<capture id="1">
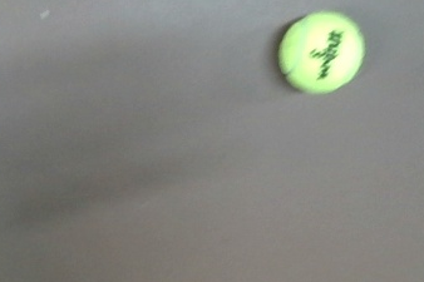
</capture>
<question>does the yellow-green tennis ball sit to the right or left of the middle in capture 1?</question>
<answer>Right</answer>
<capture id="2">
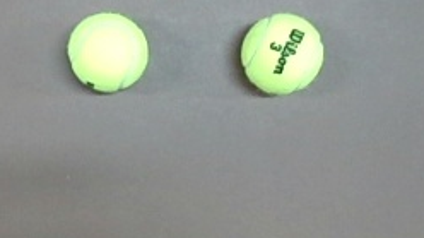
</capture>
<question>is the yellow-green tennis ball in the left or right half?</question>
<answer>Left</answer>
